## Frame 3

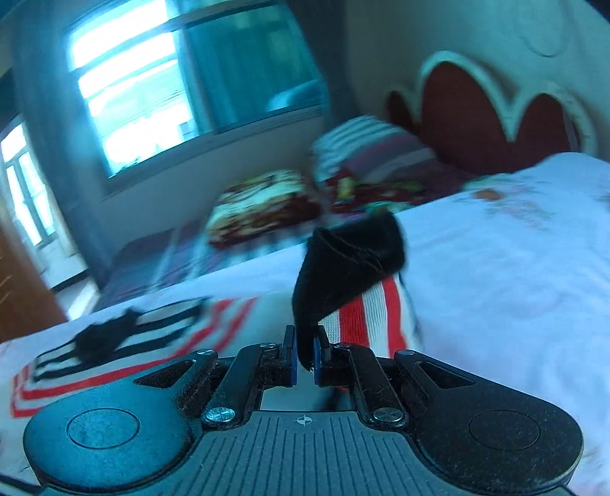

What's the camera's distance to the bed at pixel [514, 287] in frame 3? 0.2 metres
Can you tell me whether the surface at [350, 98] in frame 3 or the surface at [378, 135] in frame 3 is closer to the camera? the surface at [378, 135] in frame 3
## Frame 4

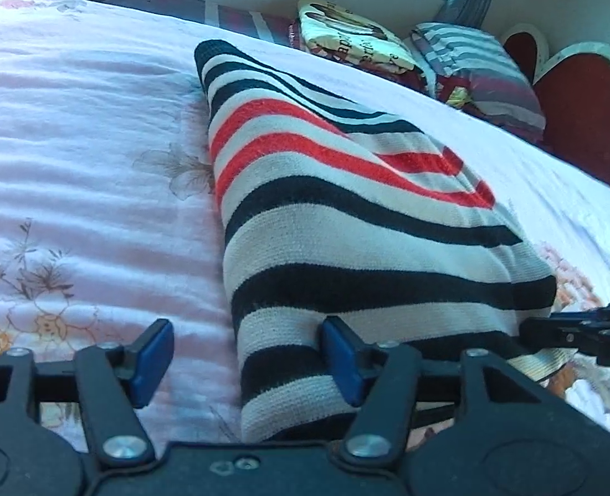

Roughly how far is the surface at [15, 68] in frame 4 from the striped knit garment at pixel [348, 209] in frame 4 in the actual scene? 0.3 metres
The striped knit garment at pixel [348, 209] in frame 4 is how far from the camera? 0.2 metres
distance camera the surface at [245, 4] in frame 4 1.6 metres
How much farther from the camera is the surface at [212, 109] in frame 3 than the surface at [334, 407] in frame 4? 1.4 metres
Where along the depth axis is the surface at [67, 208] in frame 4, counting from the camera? 0.2 metres
